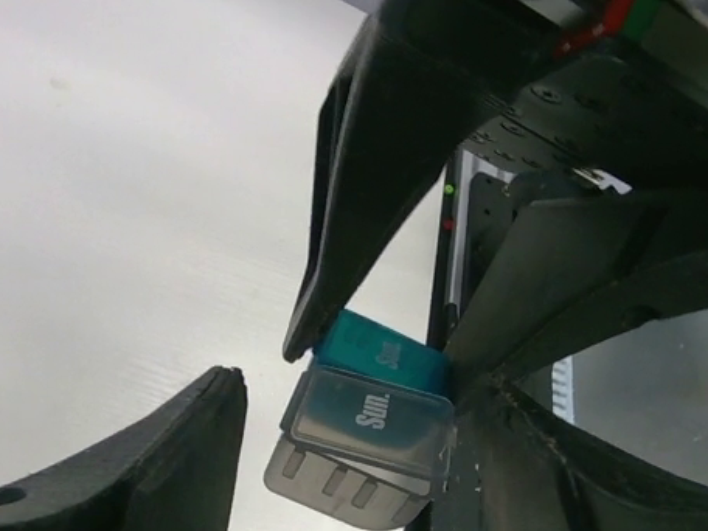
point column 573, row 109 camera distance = 11.3 centimetres
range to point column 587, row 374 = 53.7 centimetres
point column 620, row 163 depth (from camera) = 12.7 centimetres
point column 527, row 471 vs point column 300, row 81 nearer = point column 527, row 471
